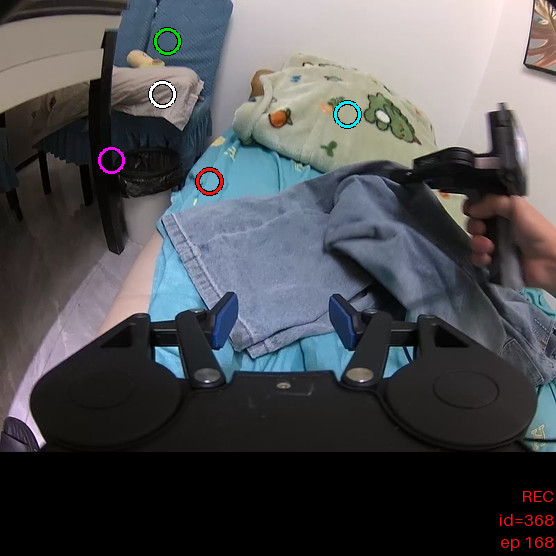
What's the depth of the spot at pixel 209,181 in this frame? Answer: approximately 0.43 m
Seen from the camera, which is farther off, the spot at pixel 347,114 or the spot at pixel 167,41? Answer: the spot at pixel 167,41
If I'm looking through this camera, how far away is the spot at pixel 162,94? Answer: approximately 0.60 m
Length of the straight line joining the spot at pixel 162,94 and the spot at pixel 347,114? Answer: approximately 0.52 m
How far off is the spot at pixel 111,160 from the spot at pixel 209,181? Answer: approximately 0.36 m
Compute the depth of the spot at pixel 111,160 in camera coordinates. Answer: approximately 0.55 m
